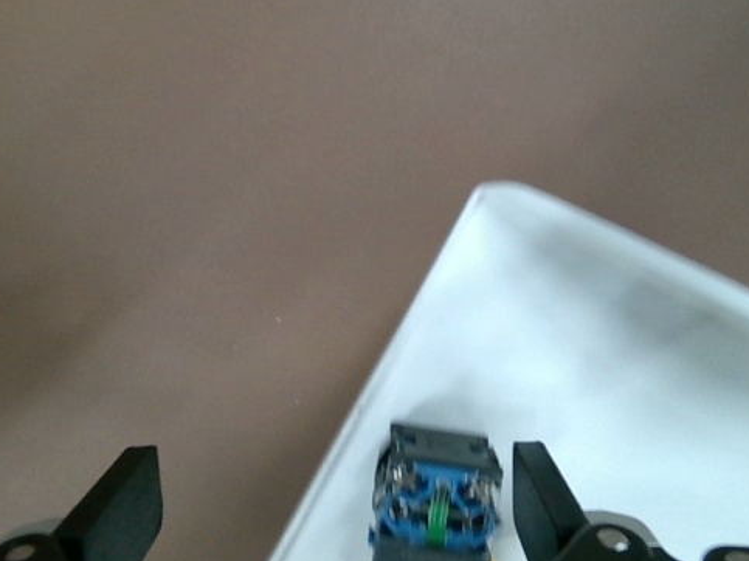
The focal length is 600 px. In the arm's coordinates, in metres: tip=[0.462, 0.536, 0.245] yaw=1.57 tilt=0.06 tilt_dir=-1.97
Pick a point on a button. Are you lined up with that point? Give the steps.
Button: pixel (434, 504)
Where the gripper would land: (344, 420)
Gap right in the image ≈ 0.027 m
Gap up in the image ≈ -0.014 m
Image right, in the arm's axes = (cos(yaw), sin(yaw)) = (cos(1.57), sin(1.57)) = (0.001, 1.000)
Image up, in the arm's axes = (-sin(yaw), cos(yaw)) = (-1.000, 0.001)
Move = gap right × image right + gap up × image up = 0.027 × (0.001, 1.000) + (-0.014) × (-1.000, 0.001) = (0.014, 0.027) m
Goal = tip + move = (0.462, 0.536) + (0.014, 0.027) = (0.476, 0.563) m
Distance to move = √(0.014² + 0.027²) = 0.030 m
Lined up (within 0.02 m)? 0.030 ≥ 0.02, so no
